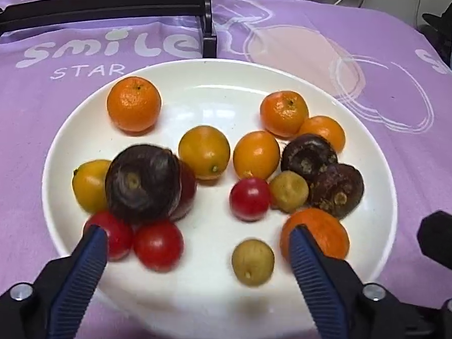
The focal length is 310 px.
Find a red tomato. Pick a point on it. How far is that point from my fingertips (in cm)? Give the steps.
Where the fingertips would meet: pixel (196, 232), depth ≈ 13.1 cm
Red tomato: pixel (157, 242), depth ≈ 16.9 cm
Forward = object depth - fingertip depth = 16.9 - 13.1 = 3.8 cm
Right of the fingertips ≈ -2.2 cm
Down from the fingertips ≈ 1.6 cm
Total distance = √(forward² + right² + down²) = √(3.8² + (-2.2)² + 1.6²) = 4.7 cm
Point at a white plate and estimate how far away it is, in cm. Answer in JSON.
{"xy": [197, 301], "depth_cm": 16.8}
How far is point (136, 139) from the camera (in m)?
0.260
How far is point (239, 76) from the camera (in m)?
0.299
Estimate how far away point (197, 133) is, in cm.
21.8
